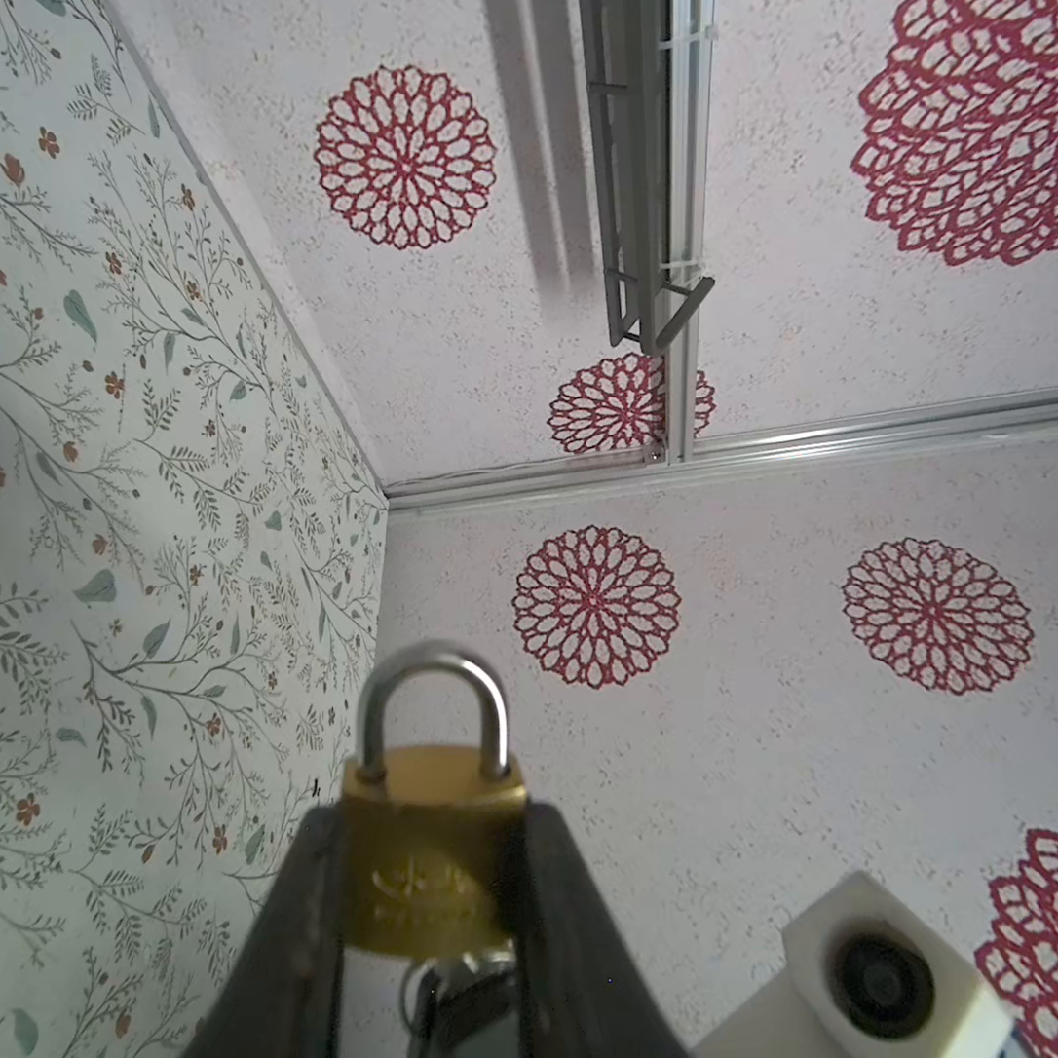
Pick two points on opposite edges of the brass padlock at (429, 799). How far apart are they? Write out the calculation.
Physical span ≈ 2.2 cm
Endpoints: (343, 790), (523, 810)
Span in the image = √((523 - 343)² + (810 - 790)²) = 181 px
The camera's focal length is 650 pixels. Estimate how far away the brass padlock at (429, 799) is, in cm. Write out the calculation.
Distance from the camera = focal length · physical span / span in the image = 650 · 2.2 / 181 = 7.9 cm
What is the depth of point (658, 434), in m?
0.867
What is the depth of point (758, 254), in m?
0.644
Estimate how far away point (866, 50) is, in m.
0.498
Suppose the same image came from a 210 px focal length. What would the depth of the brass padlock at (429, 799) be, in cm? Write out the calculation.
Distance from the camera = focal length · physical span / span in the image = 210 · 2.2 / 181 = 2.6 cm
